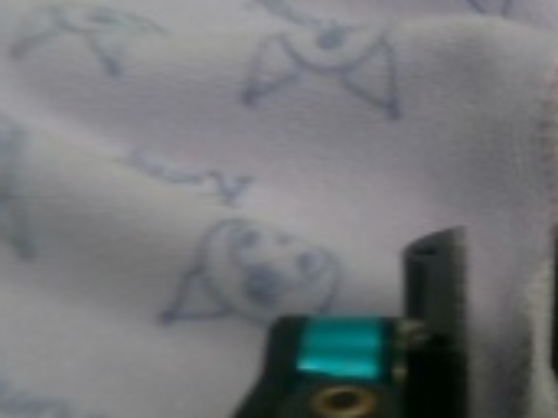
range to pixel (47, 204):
4.6 in
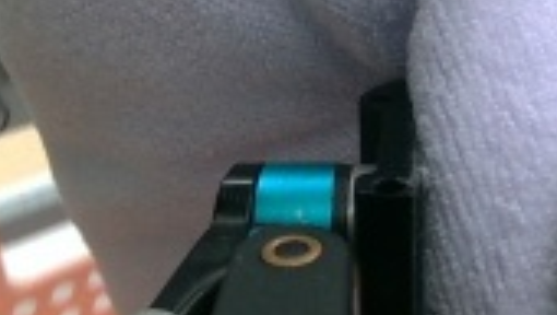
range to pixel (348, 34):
3.6 in
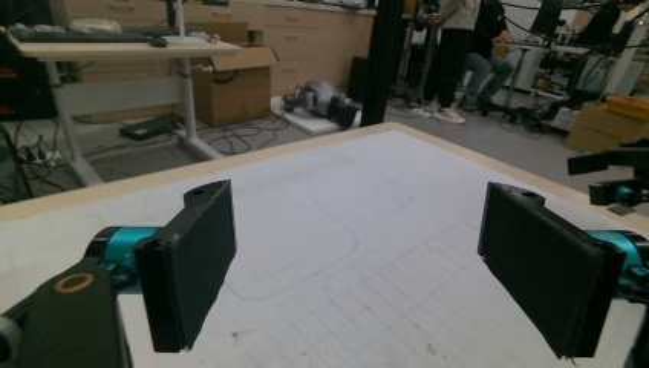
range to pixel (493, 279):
12.7 in
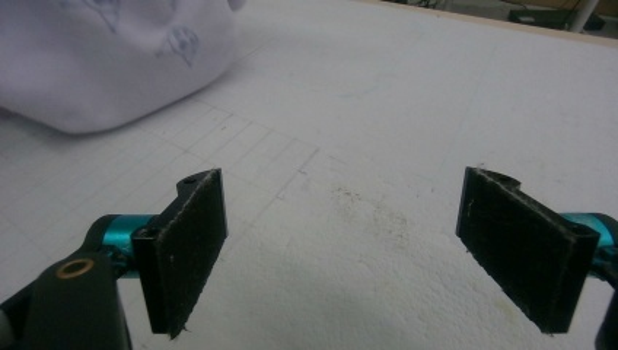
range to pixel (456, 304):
5.5 in
